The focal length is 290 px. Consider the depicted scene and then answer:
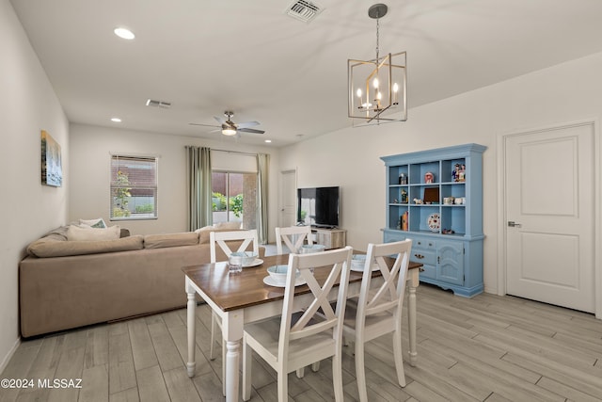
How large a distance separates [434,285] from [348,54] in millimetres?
3285

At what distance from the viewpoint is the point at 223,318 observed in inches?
56.1

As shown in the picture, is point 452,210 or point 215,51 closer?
point 215,51

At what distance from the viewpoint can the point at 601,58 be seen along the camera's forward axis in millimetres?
2979

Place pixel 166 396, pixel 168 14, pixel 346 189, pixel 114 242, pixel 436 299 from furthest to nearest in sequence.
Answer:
pixel 346 189, pixel 436 299, pixel 114 242, pixel 168 14, pixel 166 396

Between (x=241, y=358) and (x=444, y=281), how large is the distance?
2.90 m

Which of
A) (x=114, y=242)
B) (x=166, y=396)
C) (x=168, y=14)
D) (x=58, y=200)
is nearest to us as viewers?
(x=166, y=396)

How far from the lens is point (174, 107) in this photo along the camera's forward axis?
4758 mm

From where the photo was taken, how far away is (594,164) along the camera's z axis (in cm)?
304

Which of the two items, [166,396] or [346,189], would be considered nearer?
[166,396]

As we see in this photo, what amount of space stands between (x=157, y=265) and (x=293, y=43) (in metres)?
2.68

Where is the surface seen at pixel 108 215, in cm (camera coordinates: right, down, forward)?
(-405, 30, 604)

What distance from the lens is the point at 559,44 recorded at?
283 centimetres

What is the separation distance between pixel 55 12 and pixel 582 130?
17.0 feet

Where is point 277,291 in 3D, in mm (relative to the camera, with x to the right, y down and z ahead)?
(-128, 503, 1597)

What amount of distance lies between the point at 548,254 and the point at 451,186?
138cm

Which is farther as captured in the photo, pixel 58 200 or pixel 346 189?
pixel 346 189

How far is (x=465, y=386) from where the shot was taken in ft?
6.31

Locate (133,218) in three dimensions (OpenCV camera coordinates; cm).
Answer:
(-368, 39, 629)

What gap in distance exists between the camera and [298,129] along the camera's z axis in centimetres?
619

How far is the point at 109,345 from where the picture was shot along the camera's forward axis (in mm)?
2469

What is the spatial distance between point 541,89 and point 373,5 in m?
2.55

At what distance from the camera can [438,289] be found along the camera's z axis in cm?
400
